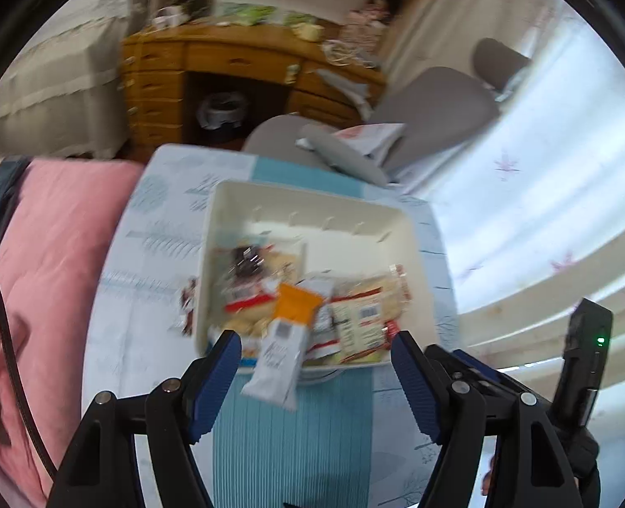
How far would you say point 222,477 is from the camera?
0.22 meters

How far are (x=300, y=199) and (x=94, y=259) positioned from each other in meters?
0.47

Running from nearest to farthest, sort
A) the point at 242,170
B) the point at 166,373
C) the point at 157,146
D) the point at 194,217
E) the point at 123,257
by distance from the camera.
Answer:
the point at 166,373, the point at 123,257, the point at 194,217, the point at 242,170, the point at 157,146

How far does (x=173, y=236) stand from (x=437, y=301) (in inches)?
19.37

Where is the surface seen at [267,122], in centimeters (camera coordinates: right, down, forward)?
(-16.9, -49.6, 86.5)

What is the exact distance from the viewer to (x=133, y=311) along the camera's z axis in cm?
28.5

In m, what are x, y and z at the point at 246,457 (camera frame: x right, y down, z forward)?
(-0.086, 0.260, 0.242)

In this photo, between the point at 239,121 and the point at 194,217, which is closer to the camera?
the point at 194,217

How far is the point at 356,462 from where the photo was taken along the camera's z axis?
0.28 m

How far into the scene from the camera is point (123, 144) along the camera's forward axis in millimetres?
1072

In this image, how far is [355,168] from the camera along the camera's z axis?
522 millimetres

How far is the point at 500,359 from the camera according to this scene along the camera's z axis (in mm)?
336

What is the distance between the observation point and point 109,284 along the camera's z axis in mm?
286

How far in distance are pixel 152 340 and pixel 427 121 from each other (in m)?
0.78

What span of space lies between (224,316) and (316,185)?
0.31 metres

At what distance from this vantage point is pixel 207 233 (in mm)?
284

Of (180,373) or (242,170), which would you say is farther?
(242,170)

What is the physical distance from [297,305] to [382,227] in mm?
254

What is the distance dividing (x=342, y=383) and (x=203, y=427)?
306 millimetres

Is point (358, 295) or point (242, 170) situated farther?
point (242, 170)

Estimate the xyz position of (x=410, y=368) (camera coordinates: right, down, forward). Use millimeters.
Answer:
(39, 45, 89)

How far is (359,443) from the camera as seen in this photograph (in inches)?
11.54

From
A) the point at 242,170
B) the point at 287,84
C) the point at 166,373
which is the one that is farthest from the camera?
the point at 287,84
